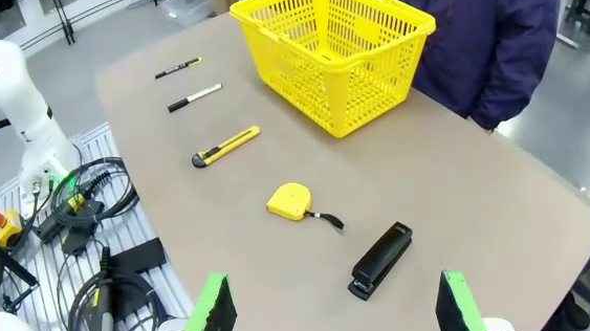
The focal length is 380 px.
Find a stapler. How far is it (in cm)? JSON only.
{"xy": [381, 261], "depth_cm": 48.6}
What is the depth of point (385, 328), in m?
0.463
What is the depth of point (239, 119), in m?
0.764
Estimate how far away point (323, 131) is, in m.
0.728
